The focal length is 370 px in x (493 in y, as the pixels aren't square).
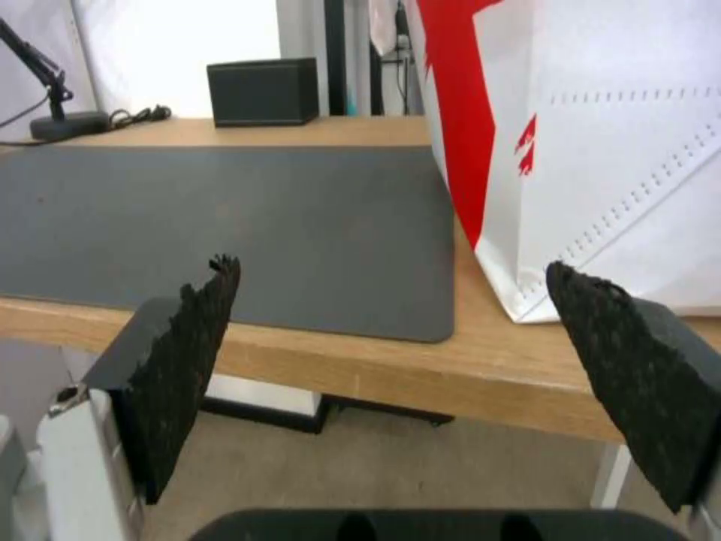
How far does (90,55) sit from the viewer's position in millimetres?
940

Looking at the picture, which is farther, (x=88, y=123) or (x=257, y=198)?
(x=88, y=123)

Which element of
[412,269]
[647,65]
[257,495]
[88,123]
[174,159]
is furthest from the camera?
[257,495]

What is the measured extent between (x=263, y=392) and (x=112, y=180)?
85.3cm

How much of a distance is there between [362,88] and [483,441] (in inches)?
38.89

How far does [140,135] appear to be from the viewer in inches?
29.34

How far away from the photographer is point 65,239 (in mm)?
340

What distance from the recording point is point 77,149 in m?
0.644

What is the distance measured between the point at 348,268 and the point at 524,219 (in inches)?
4.69

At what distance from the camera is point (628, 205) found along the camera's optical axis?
0.182 m

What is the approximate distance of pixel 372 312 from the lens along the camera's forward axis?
0.711ft

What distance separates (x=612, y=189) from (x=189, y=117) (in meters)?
0.976

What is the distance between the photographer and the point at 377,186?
0.396 m

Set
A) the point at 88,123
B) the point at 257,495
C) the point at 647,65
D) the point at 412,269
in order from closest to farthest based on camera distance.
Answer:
the point at 647,65 → the point at 412,269 → the point at 88,123 → the point at 257,495

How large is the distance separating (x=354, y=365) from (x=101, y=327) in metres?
0.175

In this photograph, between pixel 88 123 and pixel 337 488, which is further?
pixel 337 488

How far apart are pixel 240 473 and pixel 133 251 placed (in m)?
0.979

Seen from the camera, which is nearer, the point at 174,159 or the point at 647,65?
the point at 647,65

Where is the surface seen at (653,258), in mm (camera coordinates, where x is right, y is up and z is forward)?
(146, 5, 185)

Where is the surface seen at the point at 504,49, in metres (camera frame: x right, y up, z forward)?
(0.068, 0.081, 0.178)

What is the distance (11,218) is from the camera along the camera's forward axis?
15.54 inches

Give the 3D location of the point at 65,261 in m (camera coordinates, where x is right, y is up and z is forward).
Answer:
(-0.249, 0.006, 0.304)

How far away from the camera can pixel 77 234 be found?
345mm
